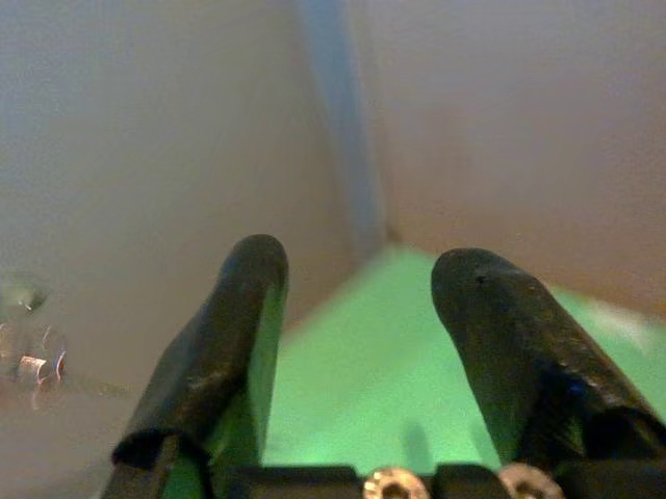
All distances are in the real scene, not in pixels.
The Euclidean distance from the point at (347, 121) to the point at (581, 353) measures 877 mm.
The z-distance from the camera to the point at (171, 355) is 61 mm.
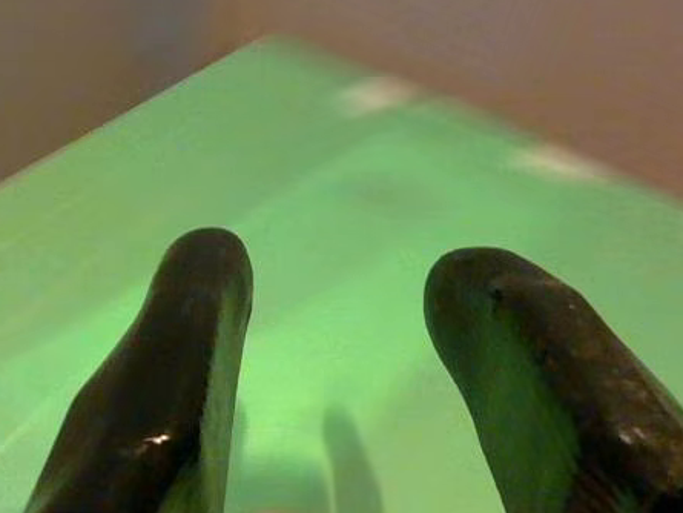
The Euclidean distance from the point at (321, 503) to the point at (95, 201) measures 229 mm.
The z-distance from the camera to the point at (642, 395) is 66 mm.
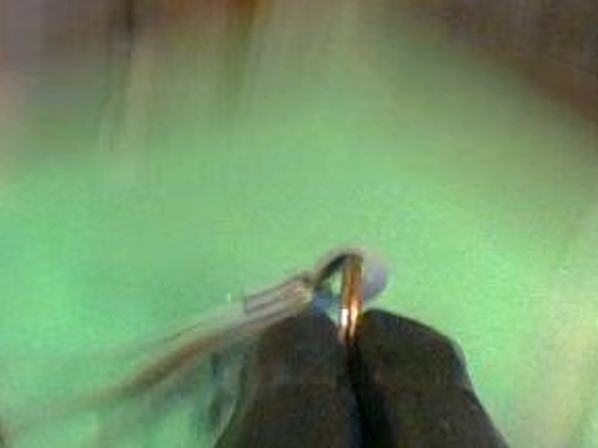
The Euclidean distance from the point at (418, 353) to the point at (360, 401) measures 7 mm.
The z-distance from the camera to the point at (295, 395) is 78 mm.
